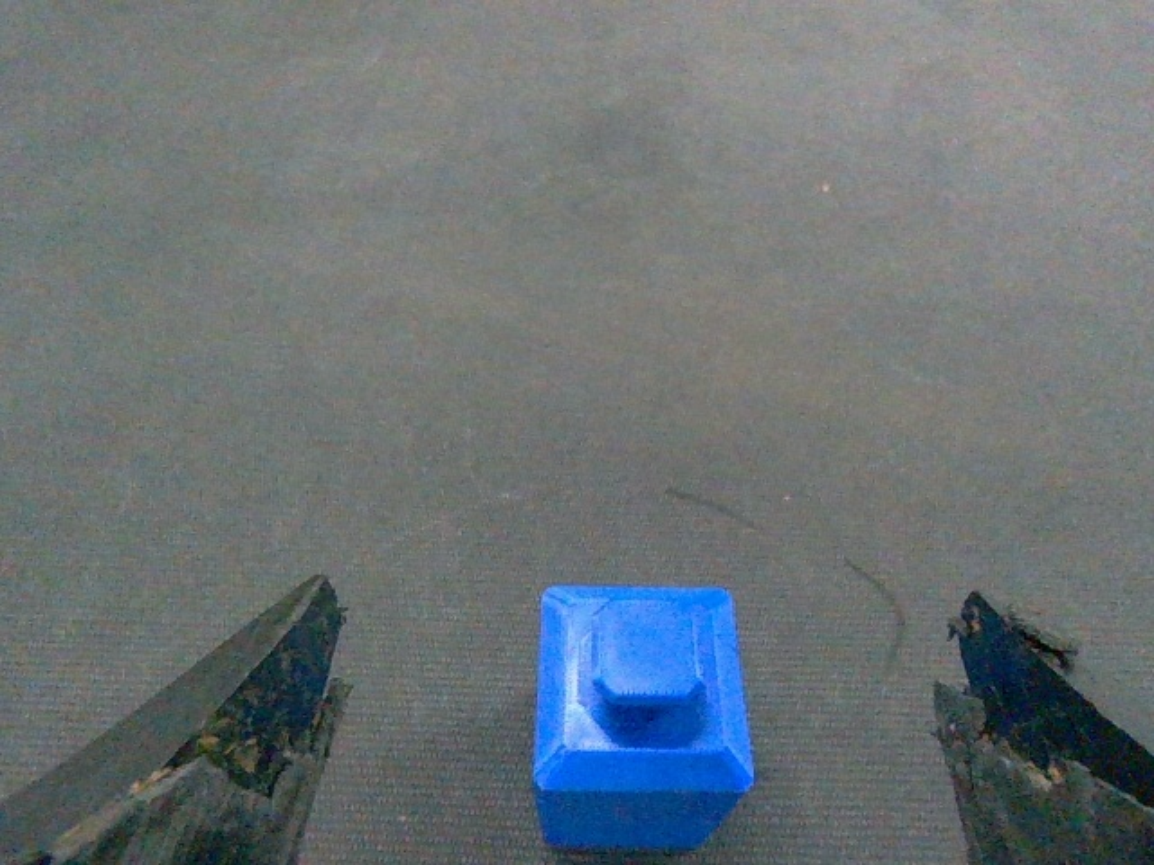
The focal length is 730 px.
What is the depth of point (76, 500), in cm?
27.3
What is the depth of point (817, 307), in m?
0.366
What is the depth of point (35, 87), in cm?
49.8
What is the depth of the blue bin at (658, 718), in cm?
15.4
